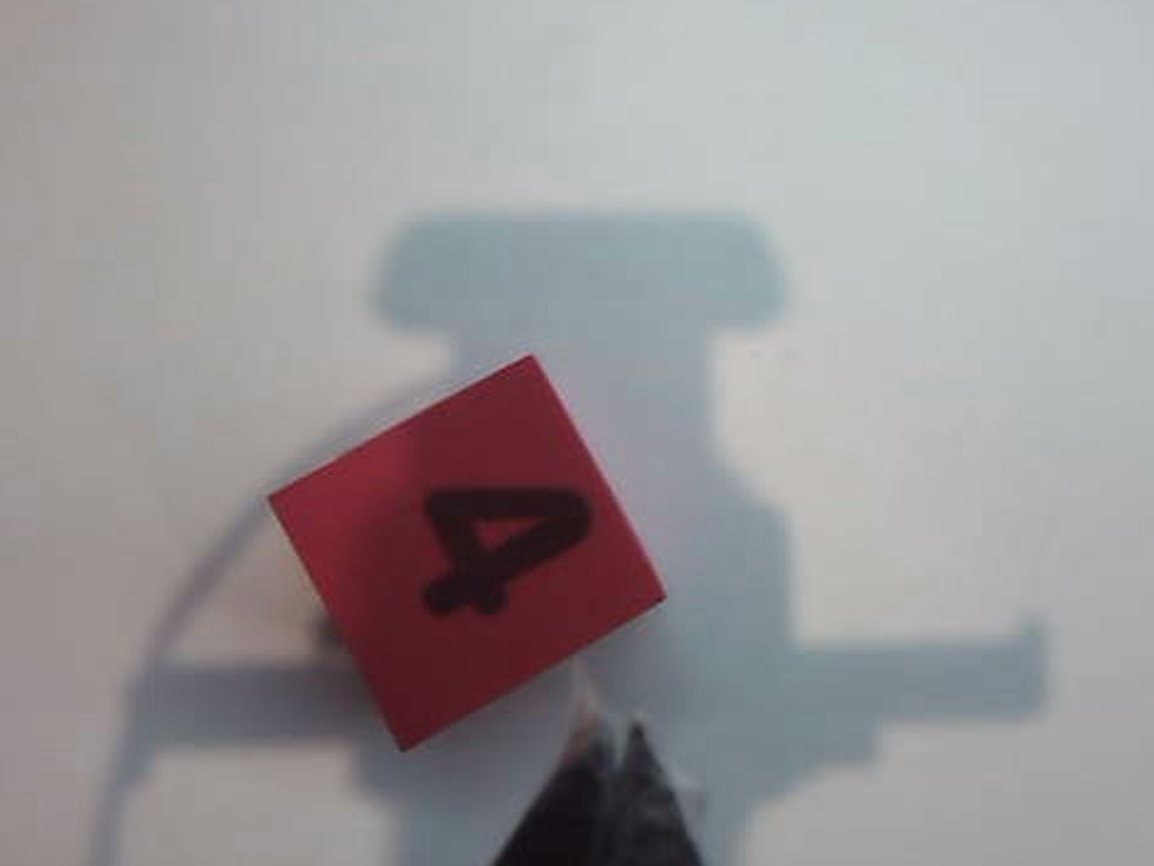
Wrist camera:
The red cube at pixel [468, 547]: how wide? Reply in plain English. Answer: My estimate is 0.05 m.
